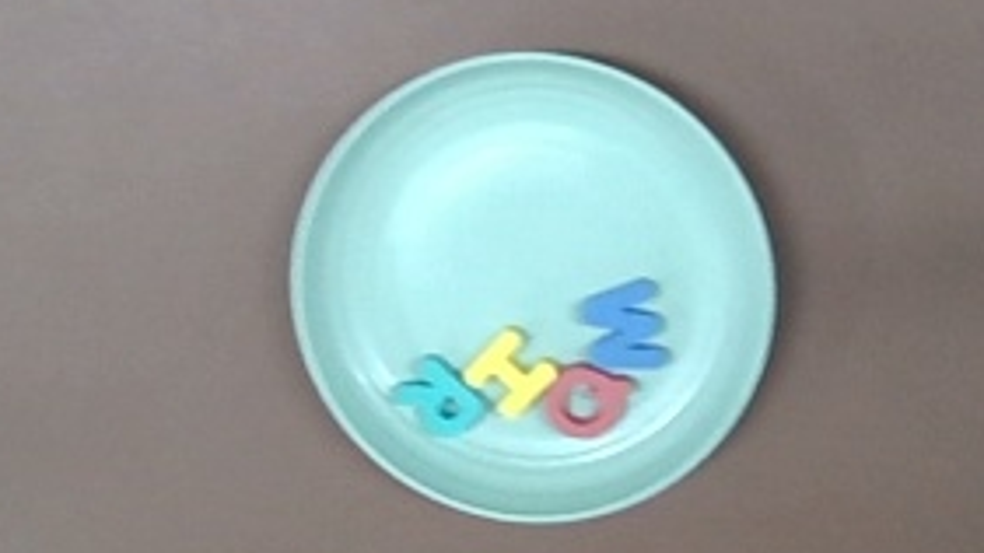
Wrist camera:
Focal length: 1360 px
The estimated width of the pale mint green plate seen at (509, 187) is 20 centimeters.
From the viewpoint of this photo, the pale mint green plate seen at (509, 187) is 58 centimeters away.
